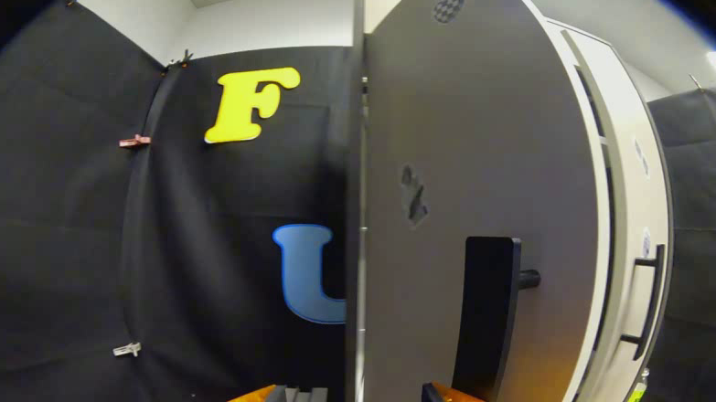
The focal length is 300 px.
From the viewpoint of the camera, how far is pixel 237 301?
77.5 centimetres

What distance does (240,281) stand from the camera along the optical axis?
2.591ft

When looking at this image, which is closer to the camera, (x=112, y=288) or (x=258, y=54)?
(x=112, y=288)

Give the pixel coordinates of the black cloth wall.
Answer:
(48, 238)

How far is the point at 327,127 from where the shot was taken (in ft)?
2.977

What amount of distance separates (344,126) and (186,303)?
80.1 cm

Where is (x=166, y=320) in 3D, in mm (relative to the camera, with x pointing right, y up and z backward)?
(-600, -386, -690)

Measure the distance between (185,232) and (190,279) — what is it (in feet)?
0.532

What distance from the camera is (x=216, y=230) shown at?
0.799m

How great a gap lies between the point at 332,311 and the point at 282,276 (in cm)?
19.5

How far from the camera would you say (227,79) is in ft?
2.910

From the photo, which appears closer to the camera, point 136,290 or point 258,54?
point 136,290

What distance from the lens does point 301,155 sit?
2.886ft

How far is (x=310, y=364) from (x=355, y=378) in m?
0.576

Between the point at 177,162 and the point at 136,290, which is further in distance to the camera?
the point at 177,162

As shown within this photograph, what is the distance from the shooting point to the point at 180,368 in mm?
661

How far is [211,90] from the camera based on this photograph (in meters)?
0.870

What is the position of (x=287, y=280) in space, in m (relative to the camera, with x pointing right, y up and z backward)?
(-0.211, -0.265, -0.817)
